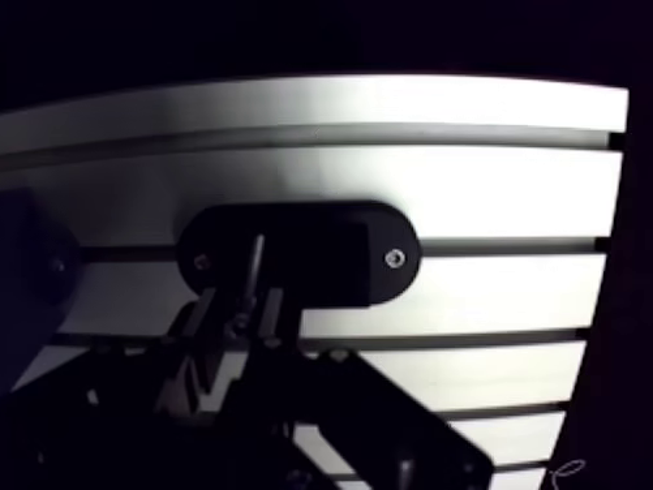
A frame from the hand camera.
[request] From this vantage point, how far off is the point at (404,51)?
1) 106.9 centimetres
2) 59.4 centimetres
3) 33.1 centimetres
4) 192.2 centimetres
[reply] 1
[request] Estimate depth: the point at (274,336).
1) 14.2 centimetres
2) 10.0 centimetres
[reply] 1
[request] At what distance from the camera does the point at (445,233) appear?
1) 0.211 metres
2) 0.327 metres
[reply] 1
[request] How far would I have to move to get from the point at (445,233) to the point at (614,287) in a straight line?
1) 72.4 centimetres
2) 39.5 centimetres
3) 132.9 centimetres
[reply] 3
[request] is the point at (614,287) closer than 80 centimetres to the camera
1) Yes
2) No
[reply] 2
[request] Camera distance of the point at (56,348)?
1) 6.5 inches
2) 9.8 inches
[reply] 2
